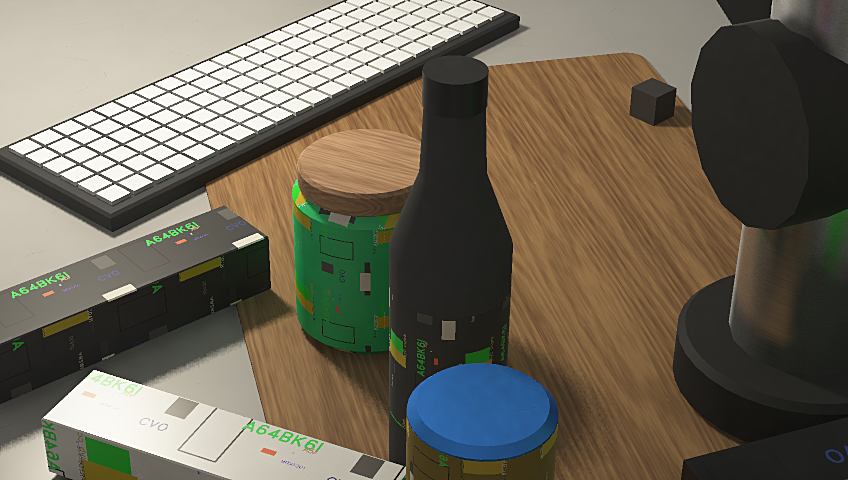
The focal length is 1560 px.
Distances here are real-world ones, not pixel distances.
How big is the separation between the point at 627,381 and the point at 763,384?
0.09 meters

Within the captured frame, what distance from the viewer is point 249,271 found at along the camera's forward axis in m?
0.95

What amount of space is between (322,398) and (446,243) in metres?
0.18

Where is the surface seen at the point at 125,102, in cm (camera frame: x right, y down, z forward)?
(-21.9, -10.1, 114.6)

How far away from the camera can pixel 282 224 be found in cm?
103.1

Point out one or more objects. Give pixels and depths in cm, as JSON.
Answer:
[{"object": "jar", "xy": [349, 233], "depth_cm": 86.0}, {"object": "keyboard", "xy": [242, 104], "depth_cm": 114.6}]

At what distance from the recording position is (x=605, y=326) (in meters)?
0.94

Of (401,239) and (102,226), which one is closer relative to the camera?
(401,239)

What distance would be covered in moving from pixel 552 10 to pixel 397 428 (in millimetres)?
628

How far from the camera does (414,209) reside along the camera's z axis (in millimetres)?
732

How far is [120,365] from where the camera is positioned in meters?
0.90

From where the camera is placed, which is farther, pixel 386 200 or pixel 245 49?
pixel 245 49

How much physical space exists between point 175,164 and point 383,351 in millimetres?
248

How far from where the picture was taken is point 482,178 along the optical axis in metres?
0.73

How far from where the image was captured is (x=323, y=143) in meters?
0.90

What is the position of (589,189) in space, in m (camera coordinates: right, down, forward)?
(0.114, -0.035, 1.075)

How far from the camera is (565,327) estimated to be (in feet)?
3.07
